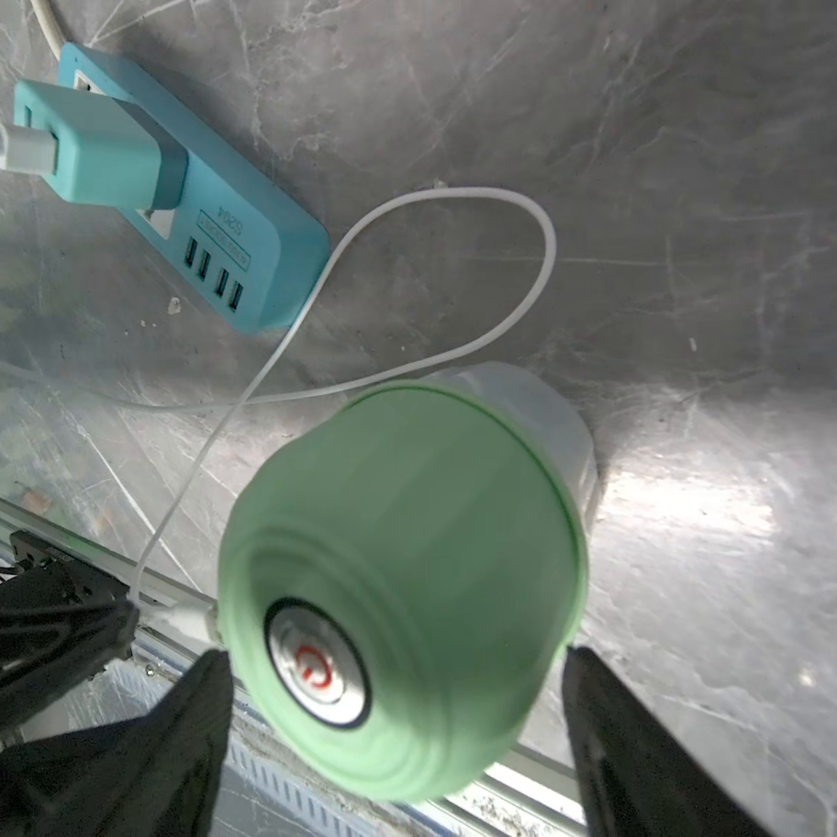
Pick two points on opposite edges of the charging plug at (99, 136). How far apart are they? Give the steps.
Actual size ≈ 4.3 cm
Edges: (86, 203), (107, 97)
Apparent size = √((107 - 86)² + (203 - 97)²) = 108 px
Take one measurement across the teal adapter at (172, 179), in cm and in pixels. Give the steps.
Actual size ≈ 5.6 cm
Edges: (136, 227), (211, 129)
Apparent size = √((211 - 136)² + (227 - 129)²) = 123 px
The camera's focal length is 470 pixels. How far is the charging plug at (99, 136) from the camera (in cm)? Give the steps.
Depth = focal length · actual size / apparent size = 470 · 4.3 / 108 = 18.7 cm
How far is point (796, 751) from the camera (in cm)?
15.6
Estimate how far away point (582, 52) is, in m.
0.140
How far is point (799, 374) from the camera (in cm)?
13.2
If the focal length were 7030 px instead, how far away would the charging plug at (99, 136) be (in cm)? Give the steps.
Depth = focal length · actual size / apparent size = 7030 · 4.3 / 108 = 279.9 cm
